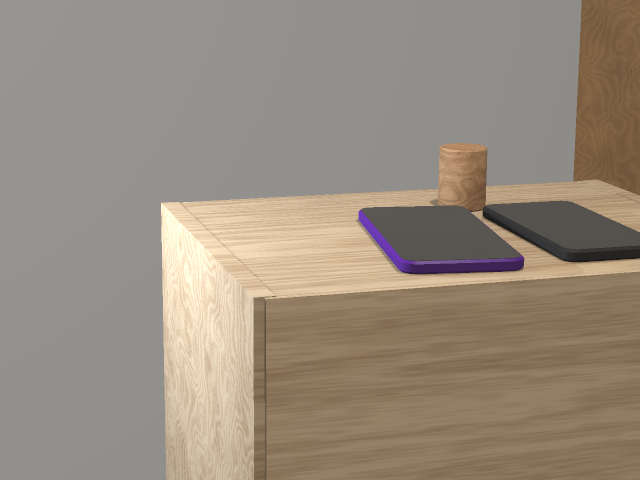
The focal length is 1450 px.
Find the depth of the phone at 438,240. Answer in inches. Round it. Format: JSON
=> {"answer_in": 36}
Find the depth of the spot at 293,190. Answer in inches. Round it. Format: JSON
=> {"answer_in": 144}
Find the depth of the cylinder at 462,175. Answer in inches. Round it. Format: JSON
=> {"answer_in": 41}
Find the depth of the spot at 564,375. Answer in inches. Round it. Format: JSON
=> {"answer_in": 34}
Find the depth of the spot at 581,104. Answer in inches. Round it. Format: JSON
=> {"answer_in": 95}
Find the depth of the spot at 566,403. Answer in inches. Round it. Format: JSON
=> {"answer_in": 35}
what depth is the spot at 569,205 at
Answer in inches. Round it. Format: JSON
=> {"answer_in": 40}
